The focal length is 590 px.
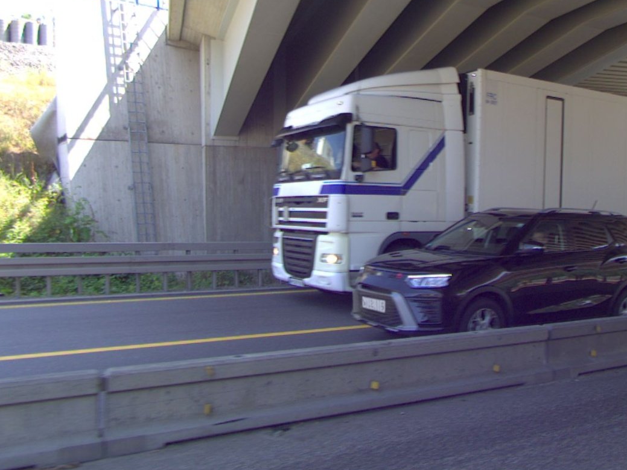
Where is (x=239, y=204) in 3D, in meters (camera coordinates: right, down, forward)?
(-2.18, -0.87, 17.81)

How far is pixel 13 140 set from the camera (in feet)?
54.7

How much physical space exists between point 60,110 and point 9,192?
2448 millimetres

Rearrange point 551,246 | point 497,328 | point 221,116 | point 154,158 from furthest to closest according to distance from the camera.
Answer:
1. point 154,158
2. point 221,116
3. point 551,246
4. point 497,328

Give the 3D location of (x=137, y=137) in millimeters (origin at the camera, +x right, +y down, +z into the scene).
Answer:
(-4906, -2627, 16825)

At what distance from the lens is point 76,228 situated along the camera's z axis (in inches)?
585

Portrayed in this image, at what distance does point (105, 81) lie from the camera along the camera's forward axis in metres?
16.6

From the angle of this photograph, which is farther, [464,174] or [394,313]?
[464,174]

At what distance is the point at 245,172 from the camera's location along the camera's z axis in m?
17.9

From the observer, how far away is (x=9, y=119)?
17182 mm

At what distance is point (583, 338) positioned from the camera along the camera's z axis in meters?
5.96

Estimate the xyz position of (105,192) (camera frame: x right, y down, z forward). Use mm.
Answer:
(-5580, -1103, 16265)

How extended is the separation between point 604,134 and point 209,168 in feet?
34.3

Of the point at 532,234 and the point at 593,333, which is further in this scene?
the point at 532,234

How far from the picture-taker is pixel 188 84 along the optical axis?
18.1 meters

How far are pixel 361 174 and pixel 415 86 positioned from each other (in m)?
1.91

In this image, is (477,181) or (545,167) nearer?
(477,181)

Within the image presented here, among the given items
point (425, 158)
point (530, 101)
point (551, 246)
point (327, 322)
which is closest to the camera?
point (551, 246)

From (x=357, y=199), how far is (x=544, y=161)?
4.28 m

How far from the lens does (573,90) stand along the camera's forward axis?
11487 millimetres

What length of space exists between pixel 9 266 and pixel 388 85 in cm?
699

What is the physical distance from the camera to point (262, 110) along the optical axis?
17974mm

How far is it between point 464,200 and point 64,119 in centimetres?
1102
